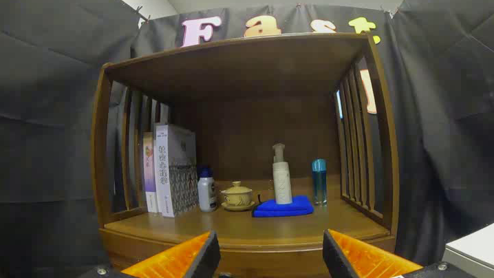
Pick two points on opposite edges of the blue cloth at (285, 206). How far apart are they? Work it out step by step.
Actual span ≈ 13.3 cm
Edges: (254, 210), (311, 204)
Span in the image = √((311 − 254)² + (210 − 204)²) = 57 px
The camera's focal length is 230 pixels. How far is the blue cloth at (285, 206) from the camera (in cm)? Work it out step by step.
Distance = focal length × actual span ÷ span in the image = 230 × 13.3 ÷ 57 = 53.7 cm
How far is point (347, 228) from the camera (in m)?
0.349
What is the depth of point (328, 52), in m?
0.421
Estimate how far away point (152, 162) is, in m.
0.508
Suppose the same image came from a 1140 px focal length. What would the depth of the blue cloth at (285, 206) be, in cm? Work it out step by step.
Distance = focal length × actual span ÷ span in the image = 1140 × 13.3 ÷ 57 = 266.0 cm
